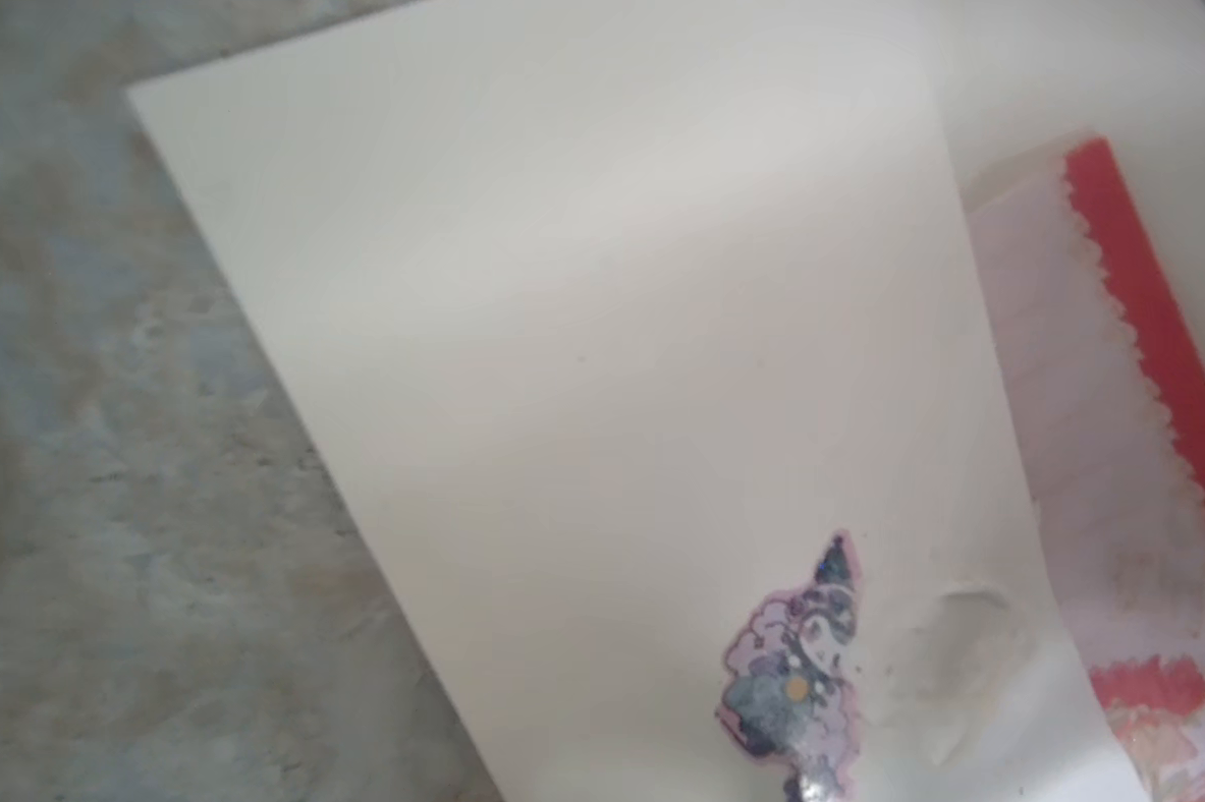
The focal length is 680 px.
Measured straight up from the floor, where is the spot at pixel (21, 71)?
Its height is 0mm.
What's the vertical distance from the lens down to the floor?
It's 97mm up.
